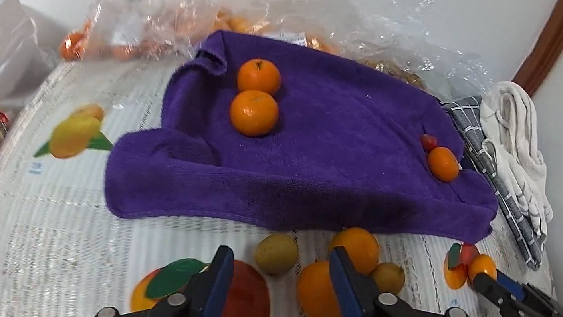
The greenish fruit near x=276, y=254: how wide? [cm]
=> 2.7 centimetres
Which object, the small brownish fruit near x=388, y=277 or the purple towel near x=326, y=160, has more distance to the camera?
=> The purple towel
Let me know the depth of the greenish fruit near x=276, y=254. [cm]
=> 13.4 centimetres
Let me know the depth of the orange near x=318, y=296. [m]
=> 0.123 metres
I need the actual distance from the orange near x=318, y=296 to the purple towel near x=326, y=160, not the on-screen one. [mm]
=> 117 millimetres
